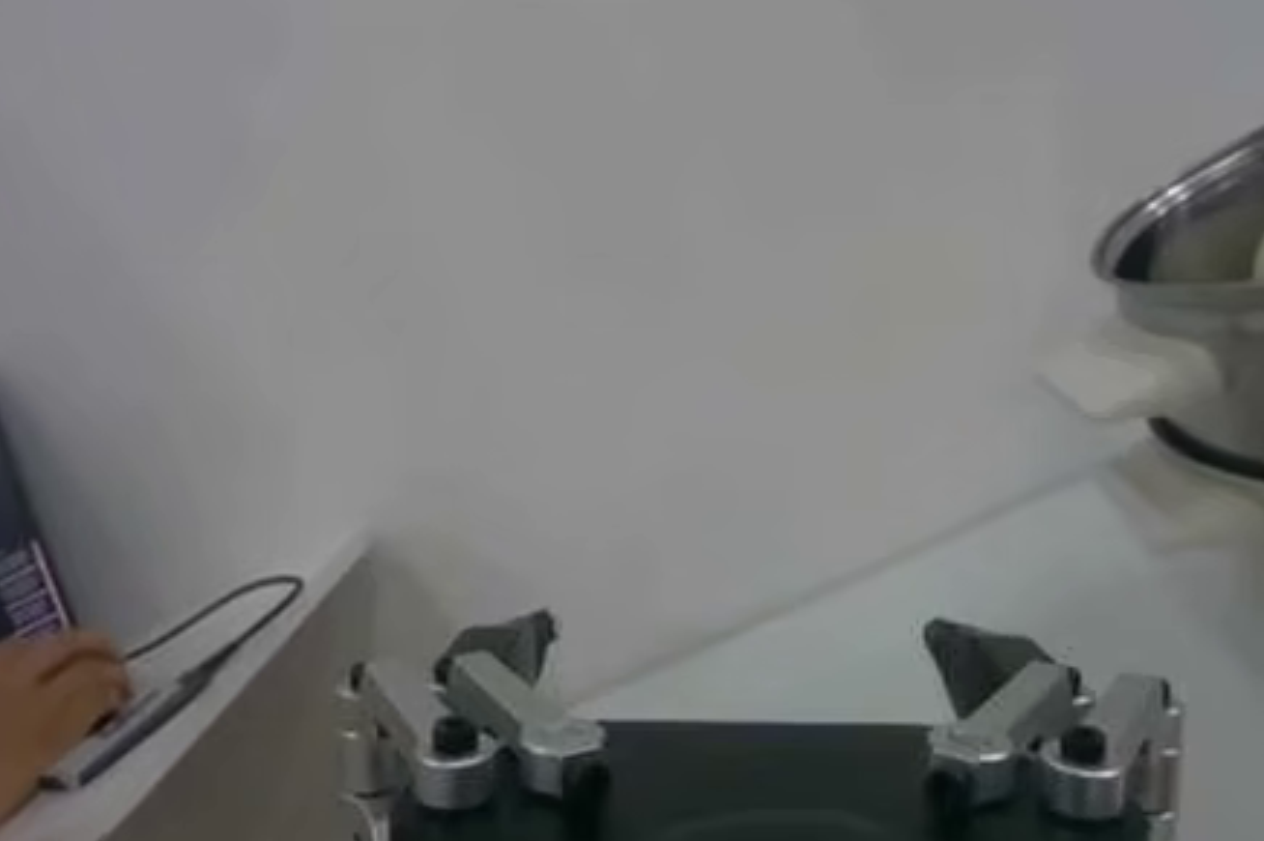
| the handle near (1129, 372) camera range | 36.0 cm. |
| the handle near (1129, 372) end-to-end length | 7.2 cm. |
